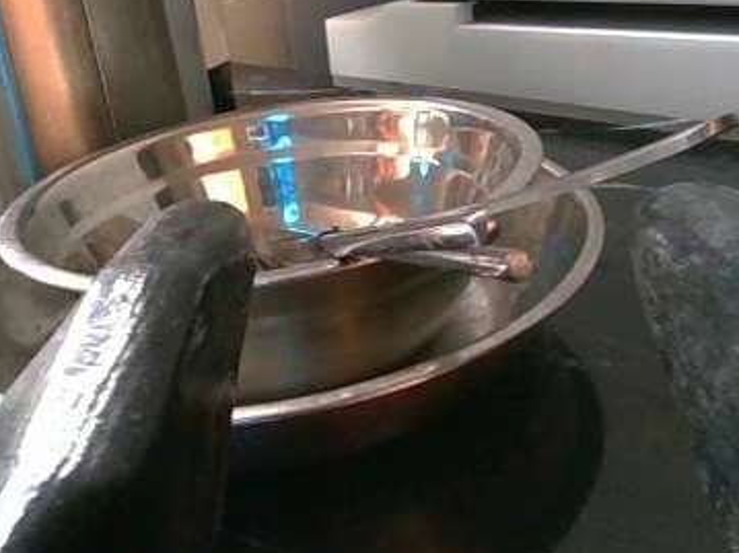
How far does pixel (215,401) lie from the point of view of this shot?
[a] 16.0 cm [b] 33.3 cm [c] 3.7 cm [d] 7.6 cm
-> d
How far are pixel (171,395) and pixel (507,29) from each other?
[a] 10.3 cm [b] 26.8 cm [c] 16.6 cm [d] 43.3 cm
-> d
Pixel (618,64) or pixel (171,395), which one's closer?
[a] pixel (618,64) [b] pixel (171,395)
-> b
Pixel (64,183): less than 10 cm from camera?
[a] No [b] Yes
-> a
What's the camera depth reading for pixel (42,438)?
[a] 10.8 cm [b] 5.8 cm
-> b
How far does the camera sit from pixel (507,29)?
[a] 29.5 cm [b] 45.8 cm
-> b
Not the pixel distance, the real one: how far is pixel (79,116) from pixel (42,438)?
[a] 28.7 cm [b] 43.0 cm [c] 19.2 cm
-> a
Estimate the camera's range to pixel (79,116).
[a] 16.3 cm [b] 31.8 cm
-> b
